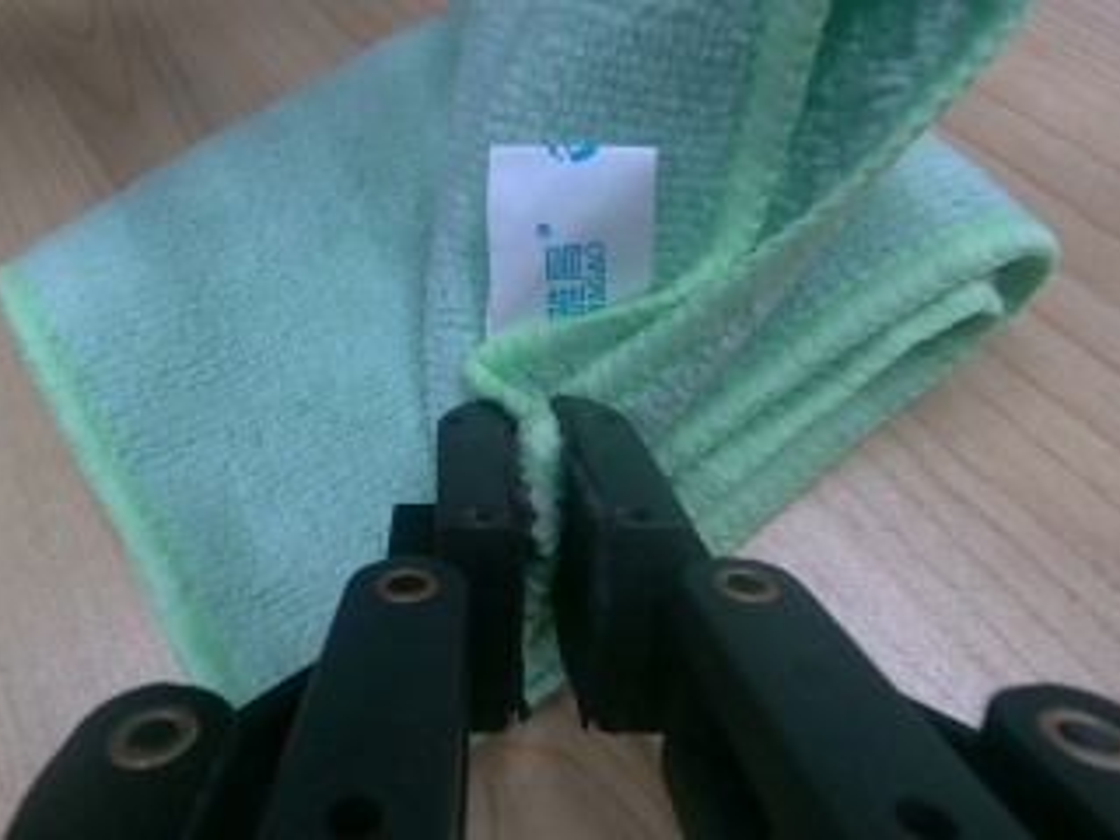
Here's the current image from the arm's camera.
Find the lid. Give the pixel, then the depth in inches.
I can't spot any lid.
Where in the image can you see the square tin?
I don't see the square tin anywhere in the frame.
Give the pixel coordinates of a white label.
572,232
